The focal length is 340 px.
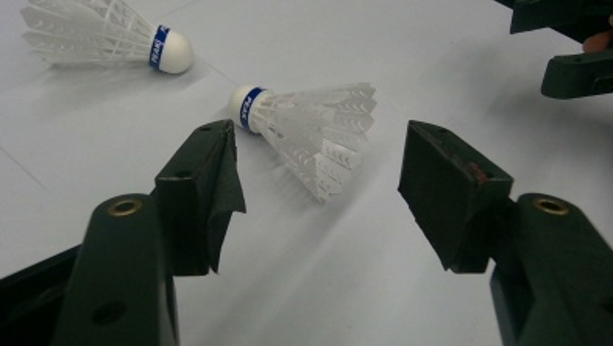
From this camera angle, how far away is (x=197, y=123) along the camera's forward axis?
201 mm

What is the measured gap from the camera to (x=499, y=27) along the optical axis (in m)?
0.317

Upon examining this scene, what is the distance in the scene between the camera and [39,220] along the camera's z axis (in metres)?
0.155

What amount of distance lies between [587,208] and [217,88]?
252 mm

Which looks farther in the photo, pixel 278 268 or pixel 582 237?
pixel 278 268

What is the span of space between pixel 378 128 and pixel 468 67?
0.116 metres

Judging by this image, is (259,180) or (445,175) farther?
(259,180)

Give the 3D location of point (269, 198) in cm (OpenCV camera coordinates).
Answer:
(-2.0, 1.4, 18.3)

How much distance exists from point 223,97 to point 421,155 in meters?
0.150

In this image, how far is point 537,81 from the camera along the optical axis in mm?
283

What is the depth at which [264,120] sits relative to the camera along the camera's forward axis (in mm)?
179

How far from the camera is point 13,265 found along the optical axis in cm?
14.4

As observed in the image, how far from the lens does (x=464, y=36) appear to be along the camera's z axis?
300 millimetres

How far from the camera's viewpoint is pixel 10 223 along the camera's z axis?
0.500ft

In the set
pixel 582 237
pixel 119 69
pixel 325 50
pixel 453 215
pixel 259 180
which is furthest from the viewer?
pixel 325 50

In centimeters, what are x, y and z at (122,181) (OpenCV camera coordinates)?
(-9.5, 0.4, 17.3)

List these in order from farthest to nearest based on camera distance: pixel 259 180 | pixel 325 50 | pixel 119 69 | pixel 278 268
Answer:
pixel 325 50 → pixel 119 69 → pixel 259 180 → pixel 278 268

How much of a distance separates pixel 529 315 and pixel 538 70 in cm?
30.4

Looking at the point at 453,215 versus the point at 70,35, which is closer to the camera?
the point at 453,215

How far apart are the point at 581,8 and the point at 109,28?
0.285 m

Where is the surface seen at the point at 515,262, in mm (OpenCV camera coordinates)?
(45, 19, 73)

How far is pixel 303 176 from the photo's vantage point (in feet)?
0.535

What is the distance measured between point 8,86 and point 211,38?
124 millimetres
